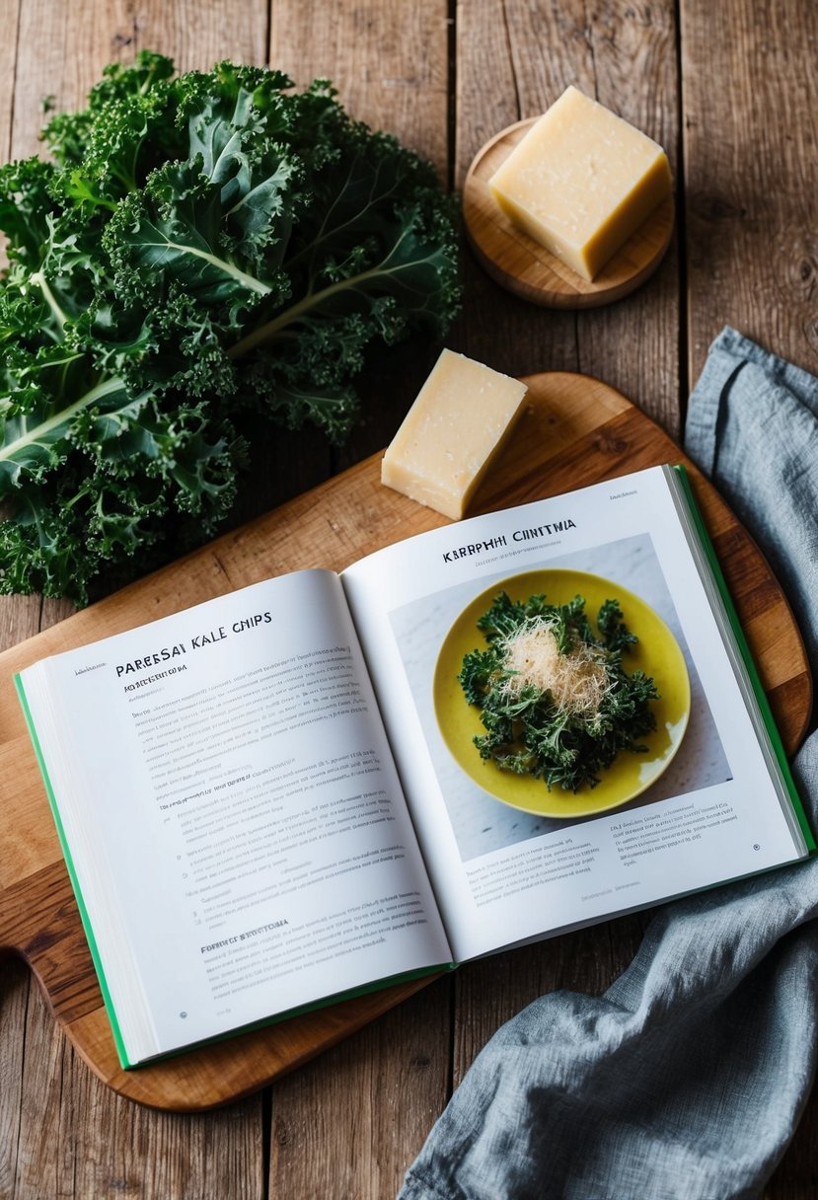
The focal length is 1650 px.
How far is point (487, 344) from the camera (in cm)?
107.1
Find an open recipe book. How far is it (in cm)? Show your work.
Position in the image: (407, 761)
Endpoints: (71, 862), (743, 659)
Apparent size = sqrt((743 - 71)^2 + (862 - 659)^2) = 702 px
Real size: about 40.8 cm
Distance = focal length * real size / apparent size = 1650 * 40.8 / 702 = 95.9 cm
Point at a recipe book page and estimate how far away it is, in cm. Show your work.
Position in the image: (232, 812)
Endpoints: (192, 611), (271, 1011)
Apparent size = sqrt((271 - 192)^2 + (1011 - 611)^2) = 408 px
Real size: about 23.5 cm
Distance = focal length * real size / apparent size = 1650 * 23.5 / 408 = 95.0 cm
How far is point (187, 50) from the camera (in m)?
1.107
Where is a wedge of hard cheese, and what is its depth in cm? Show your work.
Position in the image: (582, 183)
Endpoints: (536, 240), (628, 122)
Apparent size = sqrt((628 - 536)^2 + (240 - 122)^2) = 150 px
Real size: about 9.3 cm
Distance = focal length * real size / apparent size = 1650 * 9.3 / 150 = 102.3 cm
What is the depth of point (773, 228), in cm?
108.6
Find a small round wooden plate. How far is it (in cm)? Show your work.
Position in the image: (540, 262)
Endpoints: (463, 201), (640, 283)
Apparent size = sqrt((640 - 463)^2 + (283 - 201)^2) = 195 px
Real size: about 12.6 cm
Distance = focal length * real size / apparent size = 1650 * 12.6 / 195 = 106.6 cm
